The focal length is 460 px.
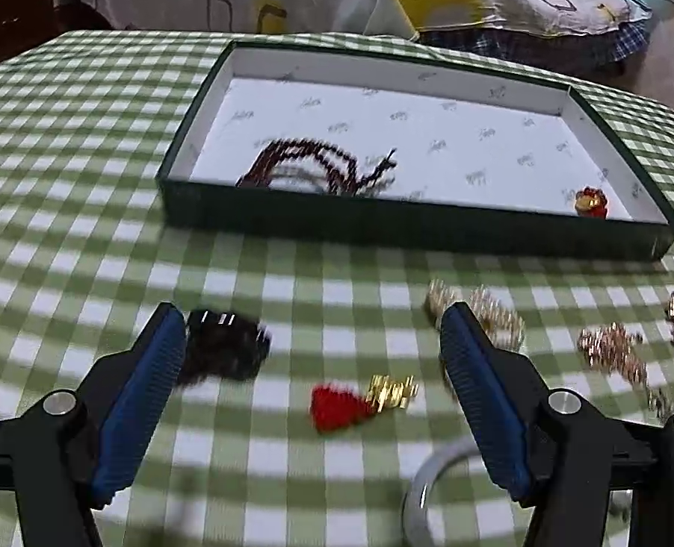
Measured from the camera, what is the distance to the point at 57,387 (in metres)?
0.167

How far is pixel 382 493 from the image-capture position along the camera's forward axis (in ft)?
0.529

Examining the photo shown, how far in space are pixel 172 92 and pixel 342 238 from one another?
8.58 inches

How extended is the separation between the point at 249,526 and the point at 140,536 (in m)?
0.040

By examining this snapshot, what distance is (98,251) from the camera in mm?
222

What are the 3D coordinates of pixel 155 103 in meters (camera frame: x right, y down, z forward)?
(-0.148, -0.135, 0.335)

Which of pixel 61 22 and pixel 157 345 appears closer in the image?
pixel 157 345

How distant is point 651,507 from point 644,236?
0.794ft

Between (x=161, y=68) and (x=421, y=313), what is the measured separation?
0.325m

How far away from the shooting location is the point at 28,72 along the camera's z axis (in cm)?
35.5

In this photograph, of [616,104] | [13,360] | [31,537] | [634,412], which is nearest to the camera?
[31,537]

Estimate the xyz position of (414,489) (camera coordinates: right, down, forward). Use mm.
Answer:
(29, 83, 159)

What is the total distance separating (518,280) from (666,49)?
1.721 m

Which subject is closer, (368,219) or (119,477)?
(119,477)

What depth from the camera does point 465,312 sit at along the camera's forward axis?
0.113 m

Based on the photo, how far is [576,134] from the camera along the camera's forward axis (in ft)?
1.231

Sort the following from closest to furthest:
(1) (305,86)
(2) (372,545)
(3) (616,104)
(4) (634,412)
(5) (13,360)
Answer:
1. (2) (372,545)
2. (5) (13,360)
3. (4) (634,412)
4. (1) (305,86)
5. (3) (616,104)

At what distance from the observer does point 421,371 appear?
202 mm

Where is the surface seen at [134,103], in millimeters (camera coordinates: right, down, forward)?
(-165, -134, 330)

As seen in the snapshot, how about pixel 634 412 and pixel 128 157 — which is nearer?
pixel 634 412

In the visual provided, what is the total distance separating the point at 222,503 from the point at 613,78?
6.368 feet

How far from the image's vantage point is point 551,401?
0.080 meters

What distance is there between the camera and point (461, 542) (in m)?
0.149
